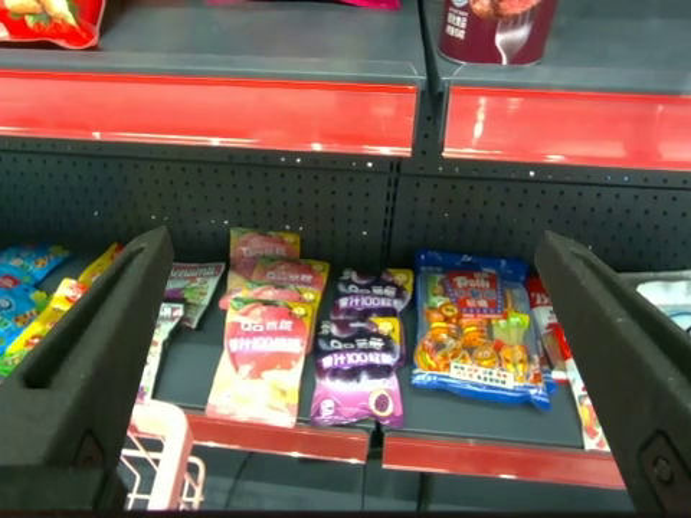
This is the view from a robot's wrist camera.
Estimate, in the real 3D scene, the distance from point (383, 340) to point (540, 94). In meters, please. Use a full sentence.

In the real scene, point (383, 340) and point (540, 94) are separated by 0.418 m, point to point.

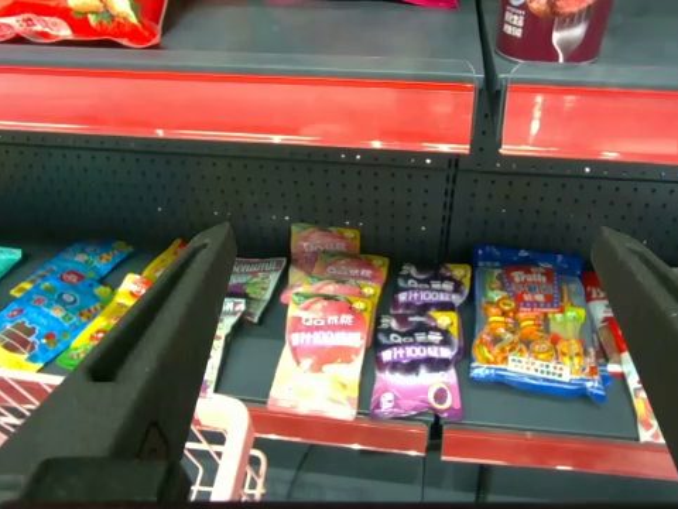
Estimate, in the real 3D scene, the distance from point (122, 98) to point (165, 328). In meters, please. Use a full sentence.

In the real scene, point (122, 98) and point (165, 328) are separated by 0.266 m, point to point.

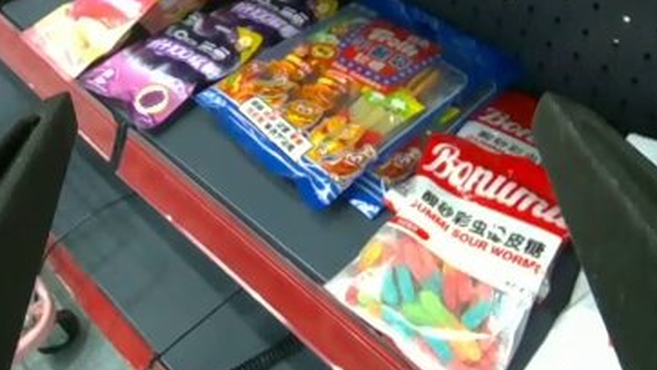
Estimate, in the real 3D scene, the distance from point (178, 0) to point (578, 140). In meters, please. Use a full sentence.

In the real scene, point (178, 0) and point (578, 140) are separated by 0.580 m, point to point.

